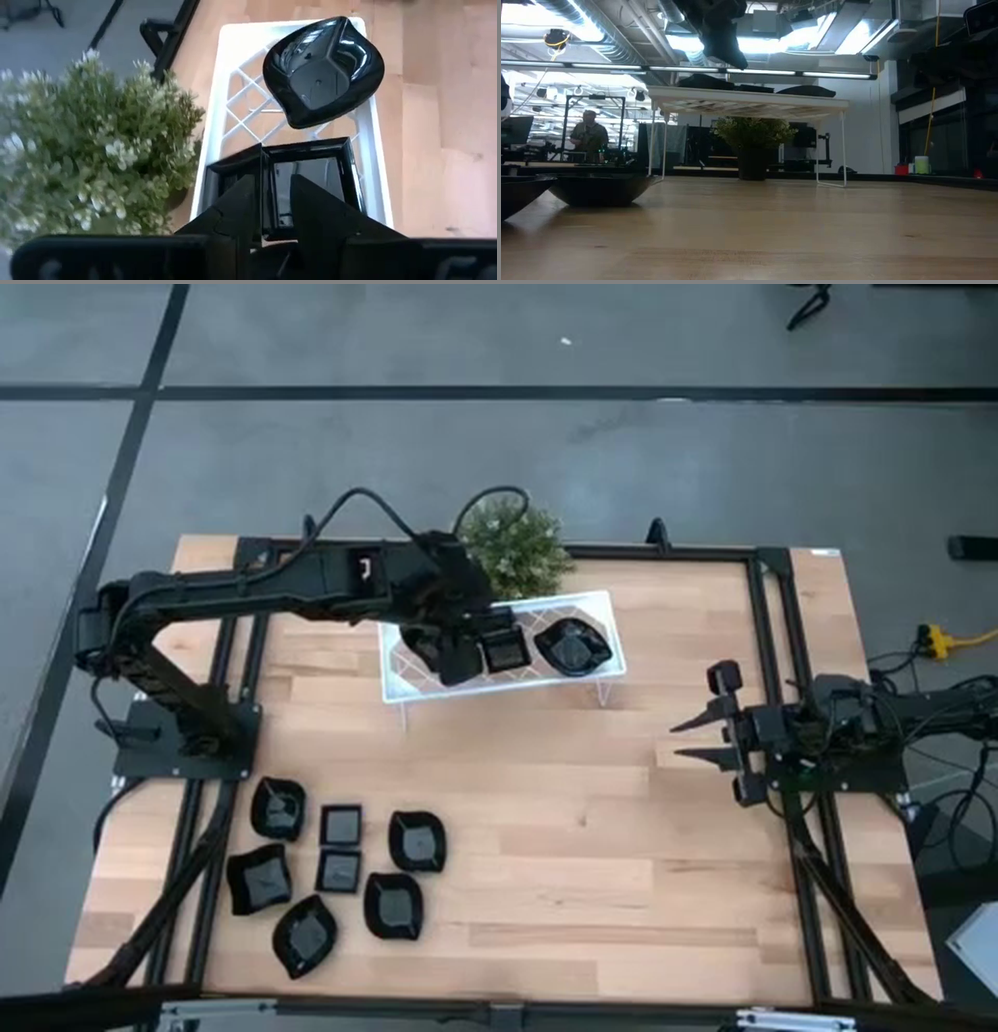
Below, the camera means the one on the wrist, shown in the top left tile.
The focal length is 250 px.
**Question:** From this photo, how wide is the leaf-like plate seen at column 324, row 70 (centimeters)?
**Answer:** I'd estimate 7.8cm.

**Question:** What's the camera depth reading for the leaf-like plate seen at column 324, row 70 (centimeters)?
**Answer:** 18.9cm, roughly.

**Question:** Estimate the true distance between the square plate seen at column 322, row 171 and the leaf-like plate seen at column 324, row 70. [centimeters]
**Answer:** Estimated: 7.7cm.

